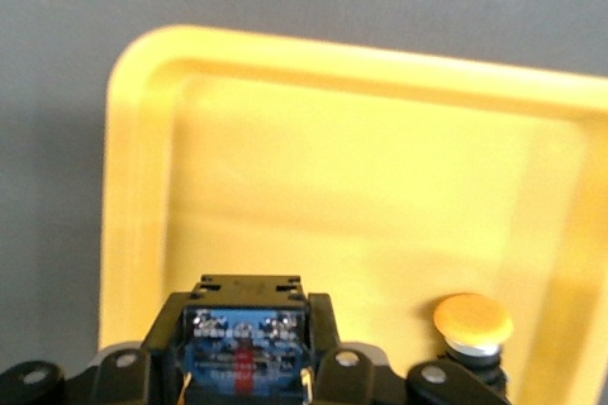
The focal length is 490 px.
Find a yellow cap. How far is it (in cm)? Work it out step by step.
Position in the image: (474, 320)
Edge pixels: (433, 320), (511, 320)
Apparent size = 511 - 433 = 78 px
Actual size ≈ 3.8 cm
Depth = focal length · actual size / apparent size = 490 · 3.8 / 78 = 23.9 cm
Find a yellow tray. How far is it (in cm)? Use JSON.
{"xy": [400, 179], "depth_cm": 26.3}
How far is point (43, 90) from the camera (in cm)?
26.4
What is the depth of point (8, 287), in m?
0.29
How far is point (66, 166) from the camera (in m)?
0.27
